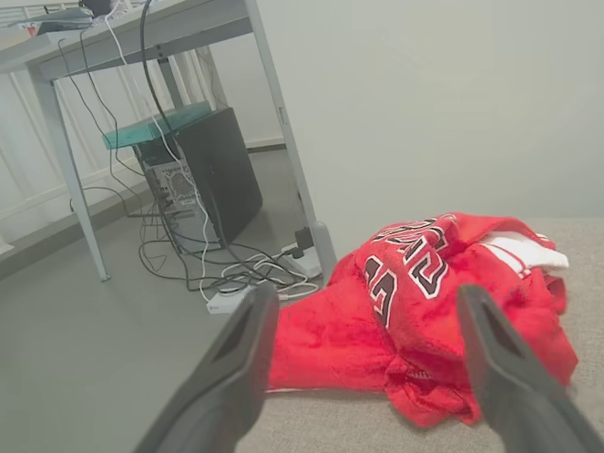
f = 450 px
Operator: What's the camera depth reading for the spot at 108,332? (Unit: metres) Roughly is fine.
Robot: about 1.5 metres
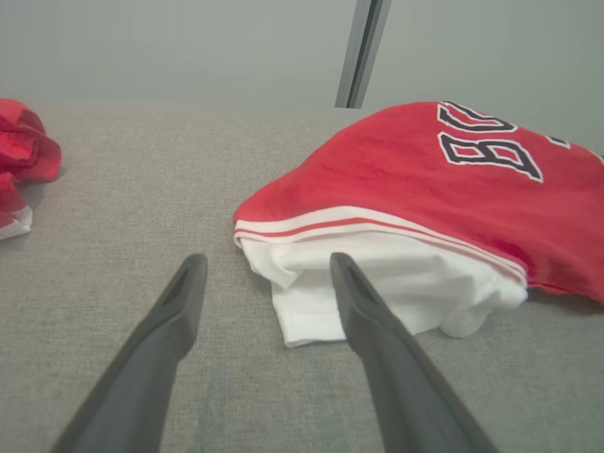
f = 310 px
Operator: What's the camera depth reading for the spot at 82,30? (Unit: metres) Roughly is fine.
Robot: about 0.5 metres
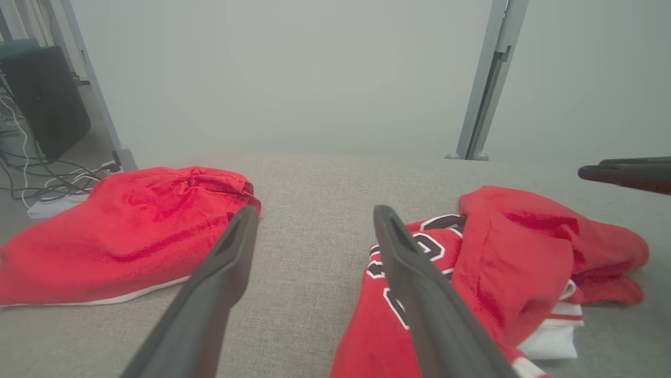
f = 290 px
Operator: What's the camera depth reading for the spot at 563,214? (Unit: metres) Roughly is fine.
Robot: about 0.2 metres
